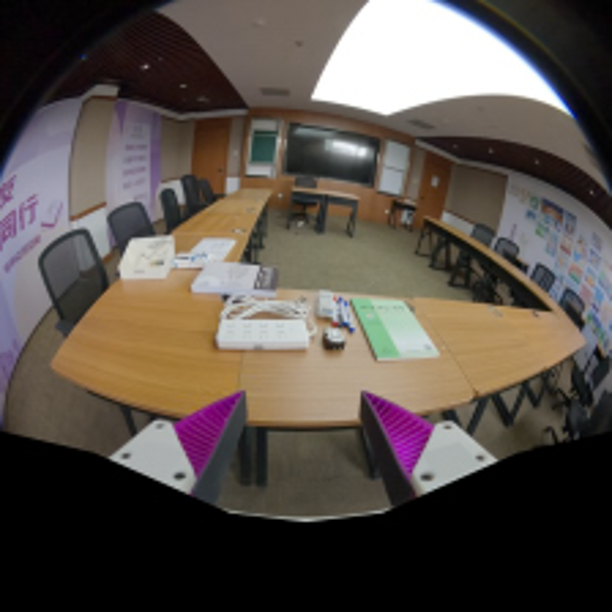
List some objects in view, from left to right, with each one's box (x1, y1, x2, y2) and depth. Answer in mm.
1. black mesh chair: [107, 202, 156, 254], 1278 mm
2. white box: [120, 235, 175, 279], 757 mm
3. black mesh chair: [161, 189, 183, 235], 1828 mm
4. black mesh chair: [180, 175, 208, 216], 2310 mm
5. wooden door: [191, 117, 232, 194], 4355 mm
6. black mesh chair: [199, 178, 224, 205], 2966 mm
7. white power strip: [216, 320, 309, 350], 544 mm
8. large black television: [284, 123, 380, 186], 4773 mm
9. black mesh chair: [287, 178, 322, 230], 3881 mm
10. green book: [352, 298, 440, 361], 682 mm
11. whiteboard: [377, 167, 404, 194], 5285 mm
12. whiteboard: [382, 142, 410, 172], 4874 mm
13. wooden door: [413, 153, 451, 230], 5302 mm
14. black mesh chair: [448, 224, 495, 287], 3437 mm
15. black mesh chair: [473, 238, 519, 303], 2596 mm

